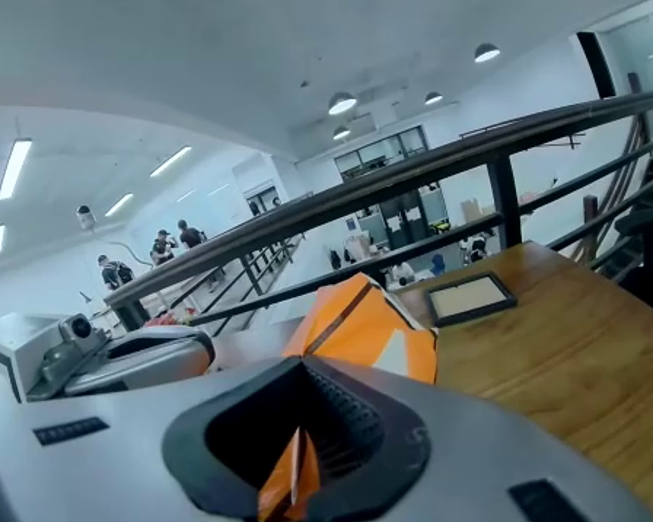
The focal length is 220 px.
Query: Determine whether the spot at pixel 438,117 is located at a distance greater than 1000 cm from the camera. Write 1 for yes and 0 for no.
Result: 0
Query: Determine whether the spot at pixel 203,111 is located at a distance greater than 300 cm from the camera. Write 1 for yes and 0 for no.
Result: 0
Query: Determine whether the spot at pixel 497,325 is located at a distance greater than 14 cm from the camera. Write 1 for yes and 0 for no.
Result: 1
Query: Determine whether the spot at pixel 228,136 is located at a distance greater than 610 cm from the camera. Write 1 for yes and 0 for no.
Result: 0
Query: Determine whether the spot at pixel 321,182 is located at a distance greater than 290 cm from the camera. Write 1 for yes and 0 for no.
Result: 1
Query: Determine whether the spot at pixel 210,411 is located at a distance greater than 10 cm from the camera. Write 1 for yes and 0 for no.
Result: 0
